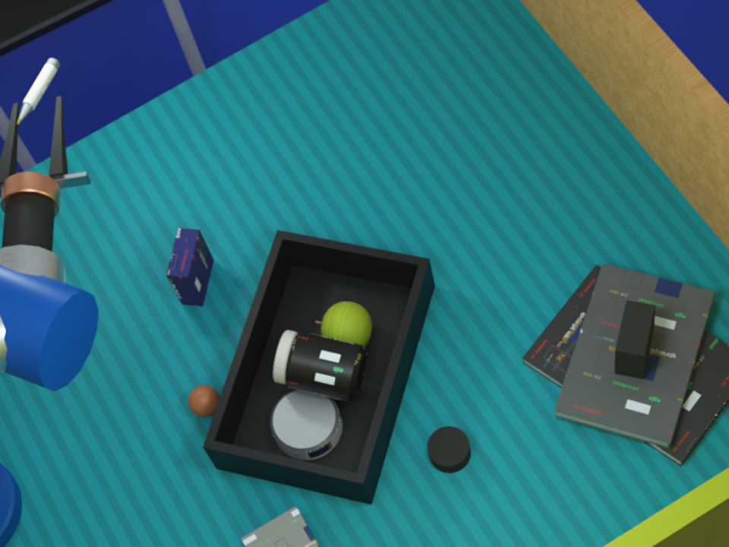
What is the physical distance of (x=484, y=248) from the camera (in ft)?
6.573

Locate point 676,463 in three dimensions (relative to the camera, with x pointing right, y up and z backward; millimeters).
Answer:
(368, -225, -1838)

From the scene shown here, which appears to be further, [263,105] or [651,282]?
[263,105]

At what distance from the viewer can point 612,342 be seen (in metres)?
1.884

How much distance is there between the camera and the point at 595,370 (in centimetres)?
187.0

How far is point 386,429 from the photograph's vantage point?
186.5 cm

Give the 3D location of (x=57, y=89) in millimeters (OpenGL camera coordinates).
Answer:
(-638, 382, -3235)

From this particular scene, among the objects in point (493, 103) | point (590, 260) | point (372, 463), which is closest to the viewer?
point (372, 463)

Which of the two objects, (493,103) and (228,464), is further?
(493,103)

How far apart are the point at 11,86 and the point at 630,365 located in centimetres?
183.9

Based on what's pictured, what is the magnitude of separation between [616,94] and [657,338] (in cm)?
34.5

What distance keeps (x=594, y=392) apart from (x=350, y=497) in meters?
0.317

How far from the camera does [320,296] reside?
6.562ft

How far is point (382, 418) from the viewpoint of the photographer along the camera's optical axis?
183.3 centimetres

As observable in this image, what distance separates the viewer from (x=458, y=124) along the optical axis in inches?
82.45

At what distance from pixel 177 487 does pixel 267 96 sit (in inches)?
22.56

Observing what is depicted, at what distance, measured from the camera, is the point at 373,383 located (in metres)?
1.935
